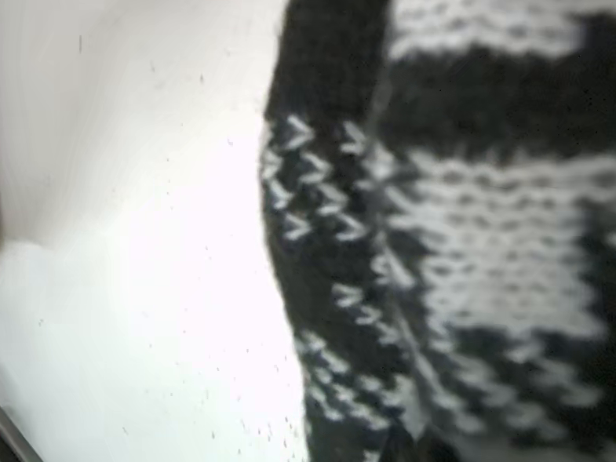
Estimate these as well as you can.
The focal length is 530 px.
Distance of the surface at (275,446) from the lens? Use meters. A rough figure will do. Its depth is about 0.19 m.
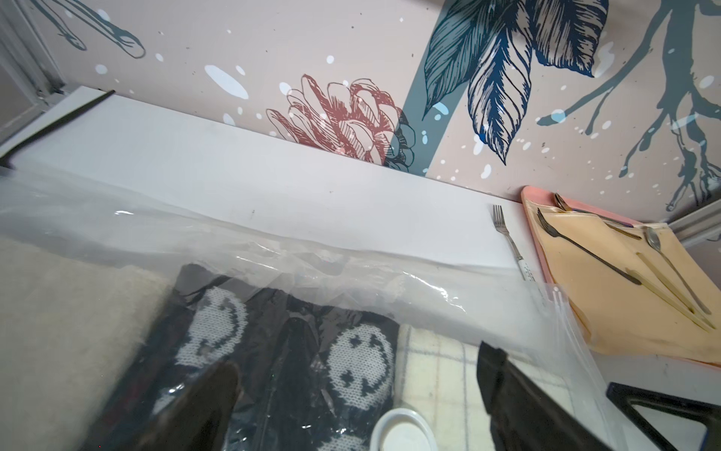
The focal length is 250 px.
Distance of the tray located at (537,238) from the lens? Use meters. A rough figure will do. Its depth is about 0.42 m.
